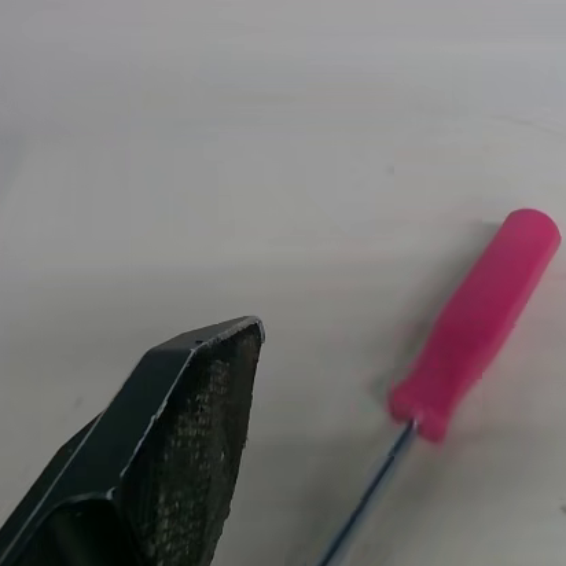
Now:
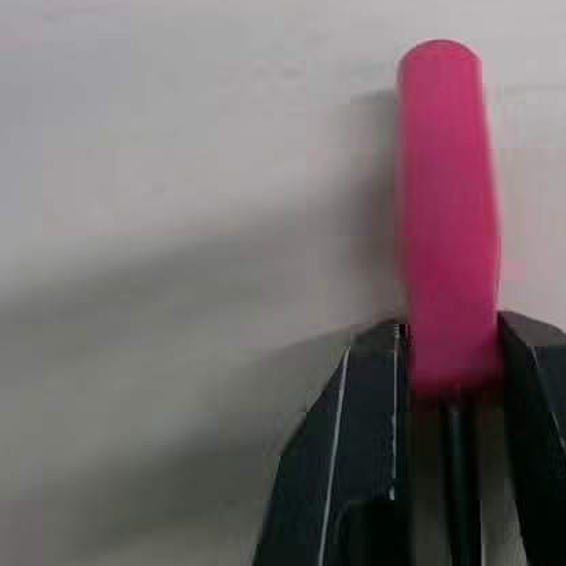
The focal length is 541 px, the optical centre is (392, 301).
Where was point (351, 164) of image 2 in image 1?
[418, 249]
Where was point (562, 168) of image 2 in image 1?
[555, 288]
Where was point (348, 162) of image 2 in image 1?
[416, 247]
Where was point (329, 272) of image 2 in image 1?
[379, 314]
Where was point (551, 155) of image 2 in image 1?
[551, 278]
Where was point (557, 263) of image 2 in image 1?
[522, 348]
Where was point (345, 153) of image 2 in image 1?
[417, 240]
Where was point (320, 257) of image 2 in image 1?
[378, 303]
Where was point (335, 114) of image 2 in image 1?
[420, 213]
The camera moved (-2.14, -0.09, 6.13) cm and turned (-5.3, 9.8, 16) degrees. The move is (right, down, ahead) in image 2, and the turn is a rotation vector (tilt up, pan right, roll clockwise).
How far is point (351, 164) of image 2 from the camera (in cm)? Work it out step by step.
Match in image 1: (418, 249)
Lens distortion: small
Corrected for the turn = (418, 249) rotated by (5.3, -9.8, -16) degrees = (303, 205)
Parallax in x = 303 - 351 = -48 px
Pixels from centre = 303 - 392 = -89 px
Depth = (focal length · move right - pixels from centre · move ahead) / parallax = (541 · (-2.14) - (-89) · 6.13) / (-48) = (-1157.74 - (-545.57)) / (-48) = -612.17 / (-48) = 12.8 cm
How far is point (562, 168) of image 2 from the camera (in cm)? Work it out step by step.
Match in image 1: (555, 288)
Lens distortion: small
Corrected for the turn = (555, 288) rotated by (5.3, -9.8, -16) degrees = (444, 209)
Parallax in x = 444 - 562 = -118 px
Pixels from centre = 444 - 392 = 52 px
Depth = (focal length · move right - pixels from centre · move ahead) / parallax = (541 · (-2.14) - 52 · 6.13) / (-118) = (-1157.74 - 318.76) / (-118) = -1476.5 / (-118) = 12.5 cm
